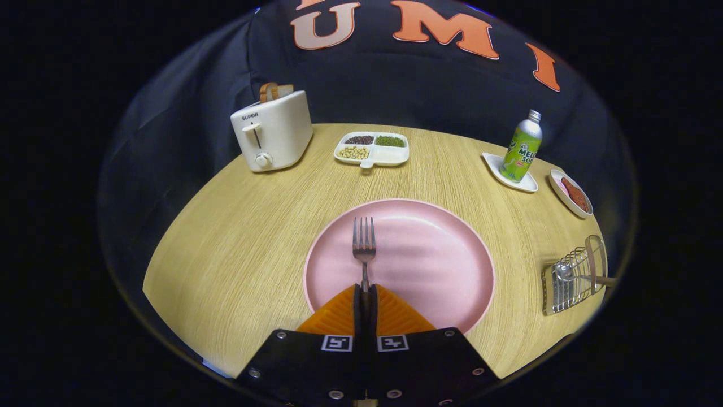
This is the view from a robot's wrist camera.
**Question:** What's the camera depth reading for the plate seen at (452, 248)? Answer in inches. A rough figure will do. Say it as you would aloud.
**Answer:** Eight inches

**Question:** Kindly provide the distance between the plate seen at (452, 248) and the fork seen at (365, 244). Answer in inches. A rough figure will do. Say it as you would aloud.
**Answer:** Four inches

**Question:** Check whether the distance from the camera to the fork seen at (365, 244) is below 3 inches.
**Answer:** No

